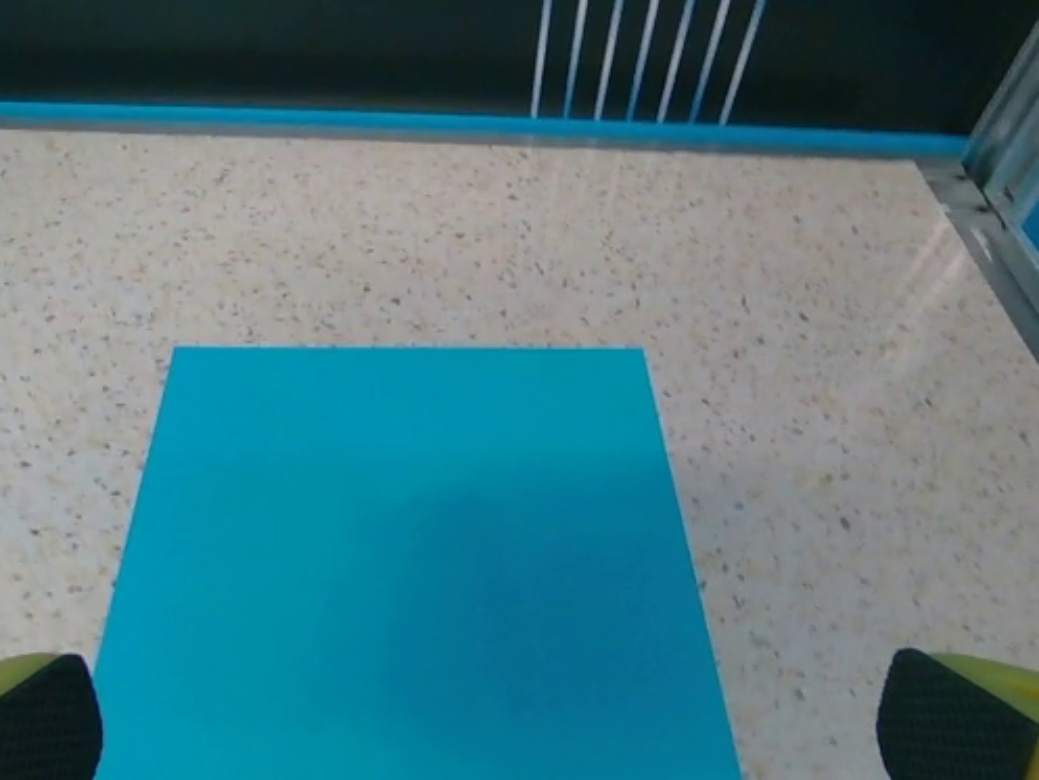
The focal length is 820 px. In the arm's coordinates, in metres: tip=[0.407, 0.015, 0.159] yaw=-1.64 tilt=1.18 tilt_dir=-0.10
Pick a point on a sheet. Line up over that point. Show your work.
Sheet: pixel (414, 613)
Where the gripper would land: below the image
Gap right in the image ≈ -0.012 m
Gap up in the image ≈ 0.083 m
Image right, in the arm's axes = (cos(yaw), sin(yaw)) = (cos(-1.64), sin(-1.64)) = (-0.069, -0.998)
Image up, in the arm's axes = (-sin(yaw), cos(yaw)) = (0.998, -0.069)
Move = gap right · image right + gap up · image up = -0.012 · (-0.069, -0.998) + 0.083 · (0.998, -0.069) = (0.084, 0.006) m
Target = tip + move = (0.407, 0.015) + (0.084, 0.006) = (0.491, 0.021) m
Distance to move = √(0.084² + 0.006²) = 0.084 m
Lined up to begin with (within 0.02 m)? 0.084 ≥ 0.02, so no
